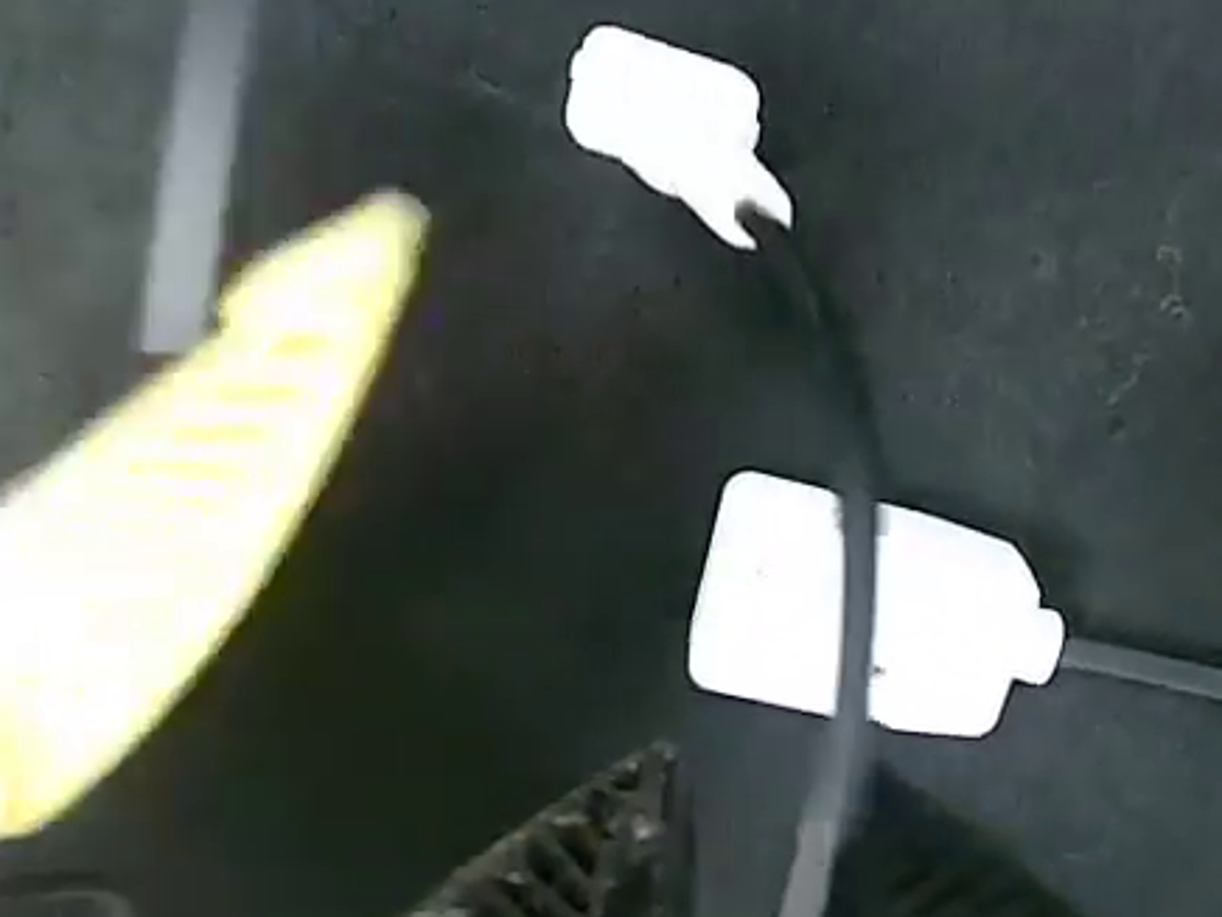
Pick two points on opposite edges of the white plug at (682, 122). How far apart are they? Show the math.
Real size ≈ 3.4 cm
Edge pixels: (578, 54), (786, 191)
Apparent size = √((786 − 578)² + (191 − 54)²) = 249 px
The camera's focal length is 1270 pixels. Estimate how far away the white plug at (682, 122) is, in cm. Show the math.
Depth = focal length × real size ÷ apparent size = 1270 × 3.4 ÷ 249 = 17.3 cm
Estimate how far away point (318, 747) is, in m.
0.22
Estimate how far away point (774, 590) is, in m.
0.18
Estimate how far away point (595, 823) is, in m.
0.12
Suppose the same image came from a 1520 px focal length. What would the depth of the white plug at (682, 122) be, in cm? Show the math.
Depth = focal length × real size ÷ apparent size = 1520 × 3.4 ÷ 249 = 20.8 cm
